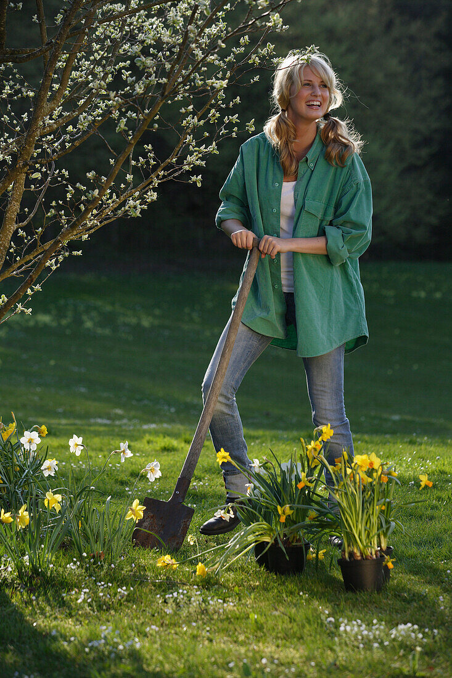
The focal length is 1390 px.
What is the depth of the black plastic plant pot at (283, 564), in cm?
631.2
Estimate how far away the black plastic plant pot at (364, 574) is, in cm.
584.8
